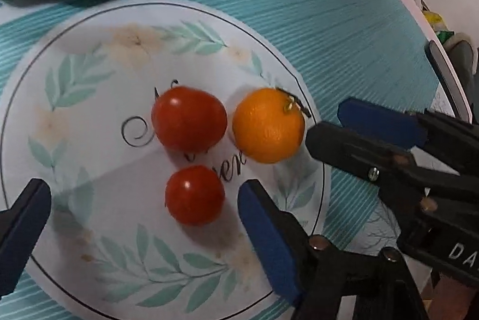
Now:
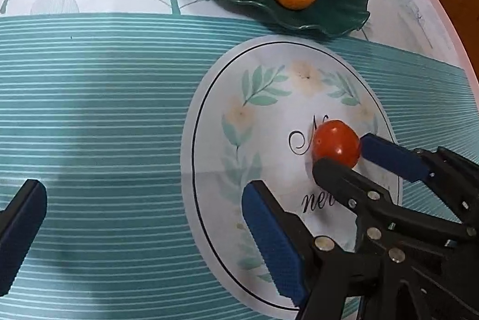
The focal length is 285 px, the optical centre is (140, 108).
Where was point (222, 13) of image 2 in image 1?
[17, 13]
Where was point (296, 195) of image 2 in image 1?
[153, 197]
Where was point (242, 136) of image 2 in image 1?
[56, 152]
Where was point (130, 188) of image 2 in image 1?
out of view
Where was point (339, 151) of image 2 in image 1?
[186, 129]
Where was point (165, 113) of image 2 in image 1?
out of view
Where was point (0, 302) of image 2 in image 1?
out of view
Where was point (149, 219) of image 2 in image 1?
out of view
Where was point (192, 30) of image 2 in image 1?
out of view
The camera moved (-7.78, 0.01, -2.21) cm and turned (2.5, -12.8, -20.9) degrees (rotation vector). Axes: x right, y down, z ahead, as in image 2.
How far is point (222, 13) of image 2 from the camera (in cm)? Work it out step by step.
In image 1: (17, 13)
Lens distortion: too large to triangulate
Estimated depth: about 20.0 cm
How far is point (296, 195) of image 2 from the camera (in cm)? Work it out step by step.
In image 1: (153, 197)
Lens distortion: too large to triangulate
Estimated depth: about 15.0 cm
